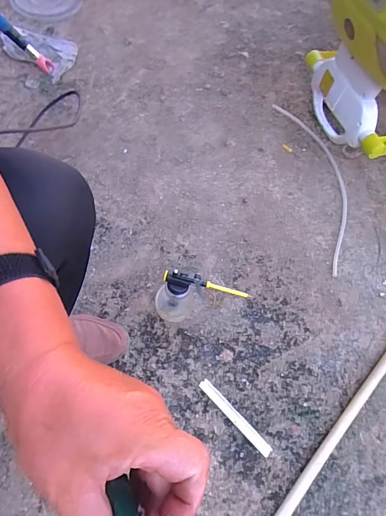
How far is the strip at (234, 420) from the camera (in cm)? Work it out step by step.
Edges: (201, 381), (269, 454)
Real size ≈ 19.1 cm
Apparent size = √((269 − 201)² + (454 − 381)²) = 100 px
Focal length ≈ 360 px
Depth = focal length × real size ÷ apparent size = 360 × 19.1 ÷ 100 = 68.8 cm
